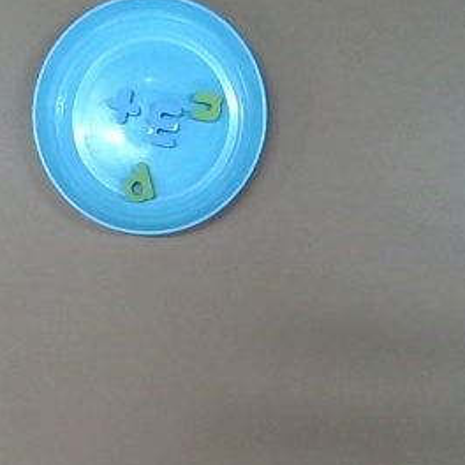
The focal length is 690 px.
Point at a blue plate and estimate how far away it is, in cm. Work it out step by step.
Location: (148, 95)
Edges: (34, 113), (266, 113)
Size in the image = 266 - 34 = 232 px
Actual size: about 19.9 cm
Distance from the camera = focal length * actual size / size in the image = 690 * 19.9 / 232 = 59.2 cm
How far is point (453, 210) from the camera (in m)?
0.608
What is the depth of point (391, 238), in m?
0.614
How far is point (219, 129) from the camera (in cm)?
59.6
